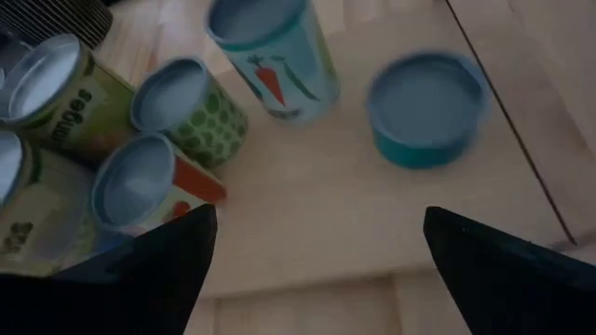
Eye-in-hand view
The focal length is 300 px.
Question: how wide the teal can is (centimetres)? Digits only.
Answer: 6.3

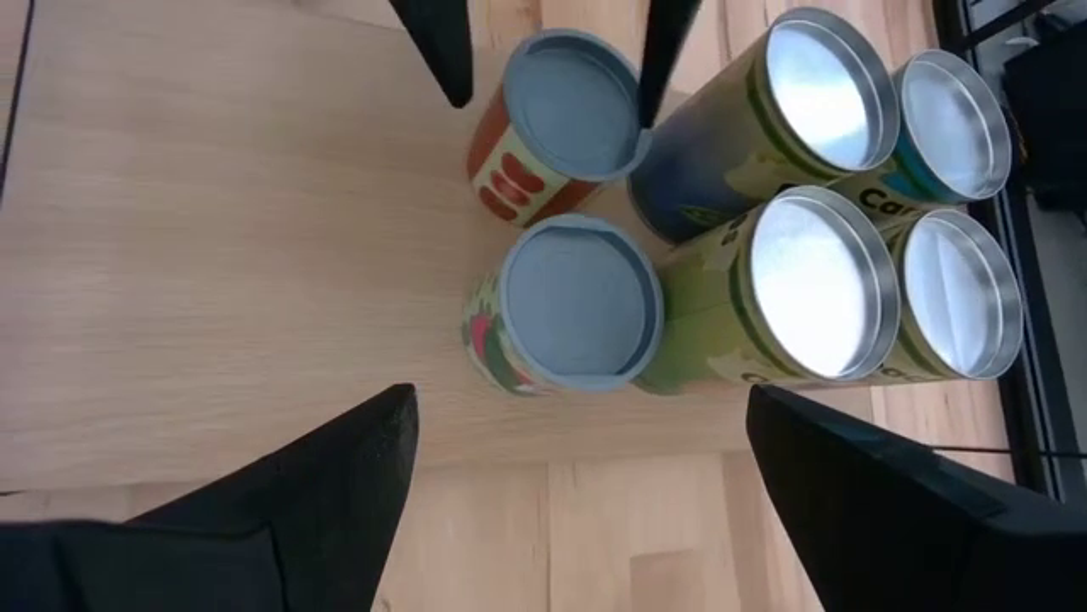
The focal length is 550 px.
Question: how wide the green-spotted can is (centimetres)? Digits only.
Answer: 7.5

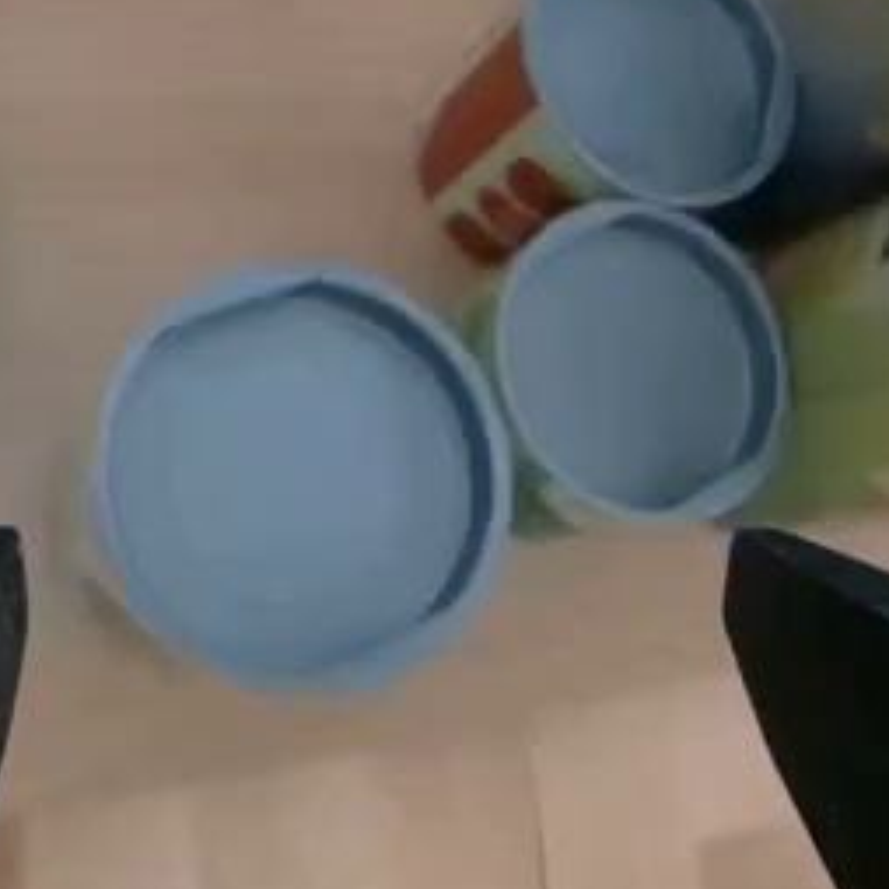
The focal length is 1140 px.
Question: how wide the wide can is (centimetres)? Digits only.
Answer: 6.2

